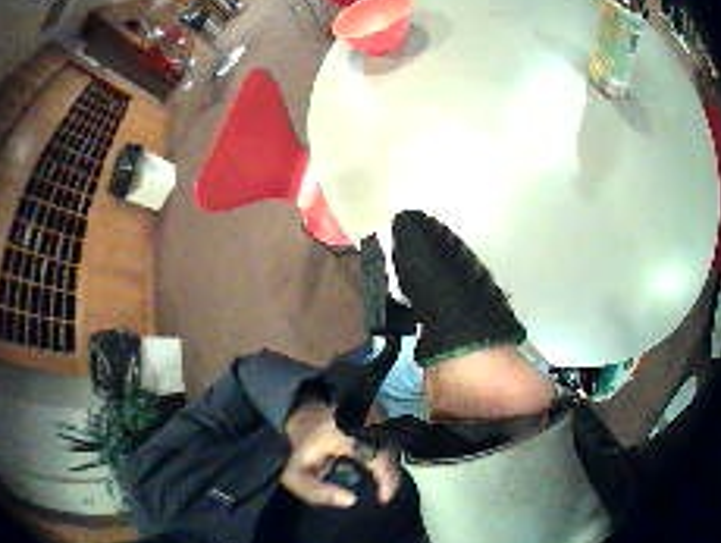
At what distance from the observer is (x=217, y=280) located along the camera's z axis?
1.699 m

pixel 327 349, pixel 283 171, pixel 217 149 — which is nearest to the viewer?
pixel 217 149

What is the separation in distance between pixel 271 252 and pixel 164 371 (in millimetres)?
1515

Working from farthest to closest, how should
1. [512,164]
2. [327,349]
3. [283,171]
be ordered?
[327,349]
[283,171]
[512,164]

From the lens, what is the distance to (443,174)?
30.5cm

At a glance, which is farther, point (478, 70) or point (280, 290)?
point (280, 290)

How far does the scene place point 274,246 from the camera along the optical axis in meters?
1.486

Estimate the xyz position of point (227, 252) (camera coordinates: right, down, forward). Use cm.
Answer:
(-100.7, -11.1, 168.5)

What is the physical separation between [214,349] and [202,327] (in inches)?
9.41

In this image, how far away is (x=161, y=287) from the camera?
2.142 meters

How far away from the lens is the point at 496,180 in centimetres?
27.5

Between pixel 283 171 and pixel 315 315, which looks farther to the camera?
pixel 315 315

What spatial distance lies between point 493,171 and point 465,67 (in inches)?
7.75

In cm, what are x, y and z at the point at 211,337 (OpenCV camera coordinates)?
(-112.5, 56.4, 168.6)

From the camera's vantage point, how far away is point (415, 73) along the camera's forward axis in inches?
12.92

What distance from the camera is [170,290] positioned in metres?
2.035

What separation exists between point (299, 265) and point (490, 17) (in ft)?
4.453

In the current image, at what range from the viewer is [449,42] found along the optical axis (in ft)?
0.977

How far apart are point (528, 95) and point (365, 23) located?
36.9 centimetres

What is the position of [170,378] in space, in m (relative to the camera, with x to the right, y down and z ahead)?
(-1.581, 1.031, 1.689)

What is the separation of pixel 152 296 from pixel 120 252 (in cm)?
61.3

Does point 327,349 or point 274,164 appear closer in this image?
point 274,164

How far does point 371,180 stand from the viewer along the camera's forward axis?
13.83 inches
